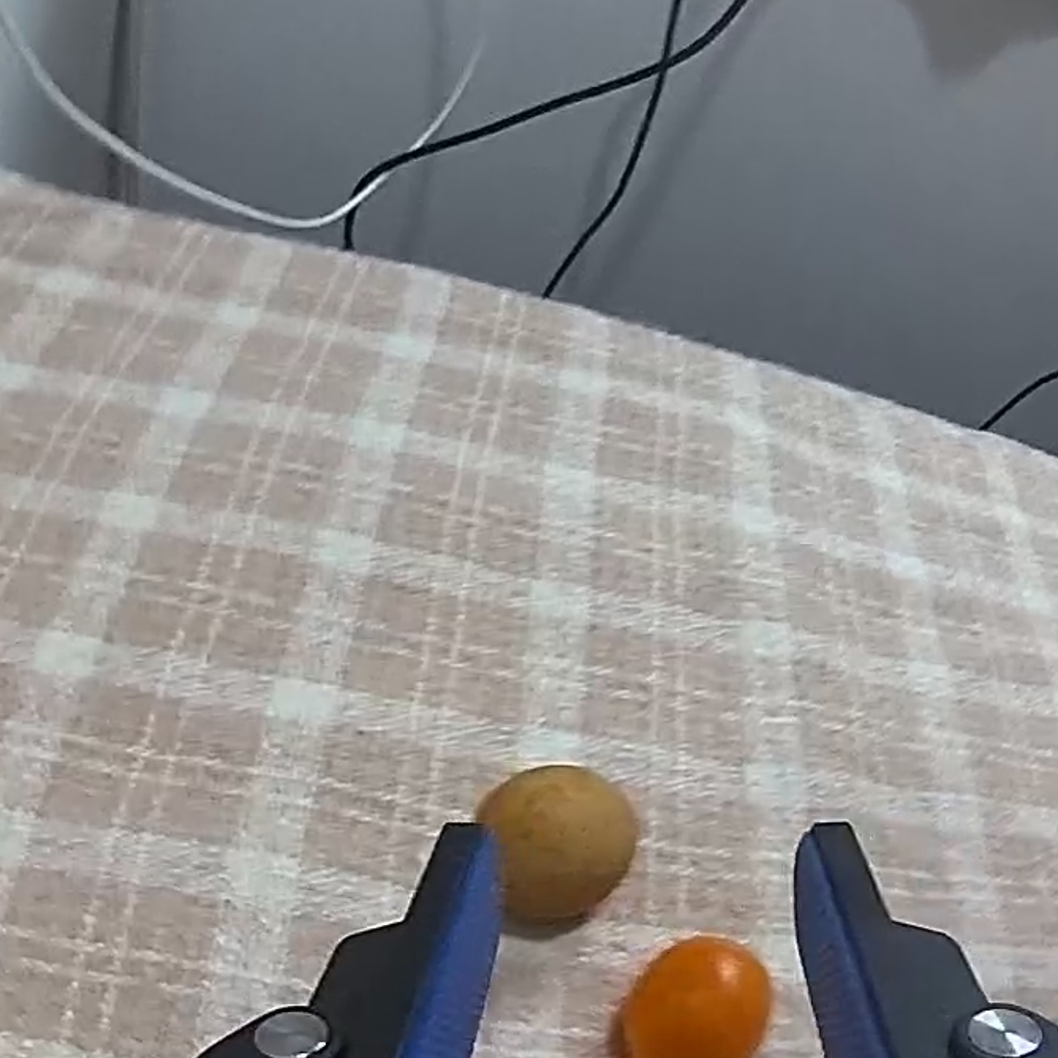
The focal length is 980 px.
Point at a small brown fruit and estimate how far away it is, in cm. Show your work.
Location: (566, 831)
Endpoints: (541, 766), (585, 913)
Apparent span = sqrt((585 - 541)^2 + (913 - 766)^2) = 153 px
Physical span ≈ 2.5 cm
Distance = focal length * physical span / apparent span = 980 * 2.5 / 153 = 16.0 cm
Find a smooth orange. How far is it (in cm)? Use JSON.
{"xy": [688, 1023], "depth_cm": 14.3}
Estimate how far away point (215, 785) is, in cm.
15.7
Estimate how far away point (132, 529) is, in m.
0.183
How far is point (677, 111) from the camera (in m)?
0.392
